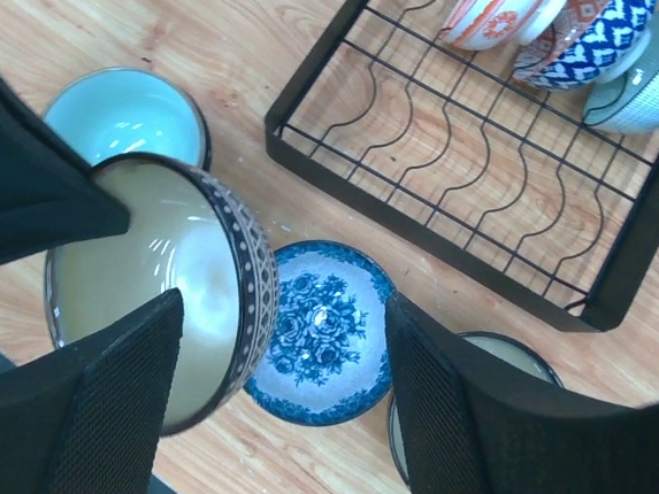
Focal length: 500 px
- Checking alignment with the blue-patterned bowl at [319, 383]: does the arm go left or right?
- right
- Where's the rack at [531, 198] relative to the claw, left or right?
- right
- would 1.6 in of forward travel leave the gripper short of the blue-patterned bowl at [319, 383]
(Y/N)
- Y
